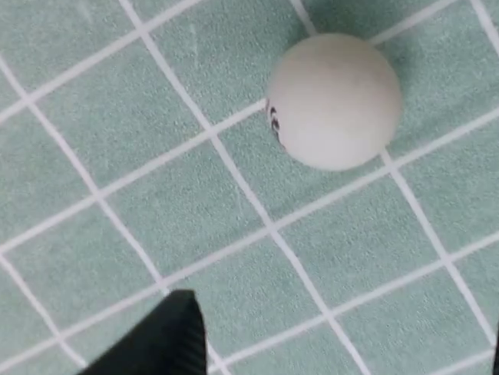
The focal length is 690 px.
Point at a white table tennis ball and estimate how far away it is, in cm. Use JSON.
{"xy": [332, 97], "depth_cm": 18.6}
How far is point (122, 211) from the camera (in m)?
0.24
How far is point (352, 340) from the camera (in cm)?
25.1
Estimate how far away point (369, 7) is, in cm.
21.3
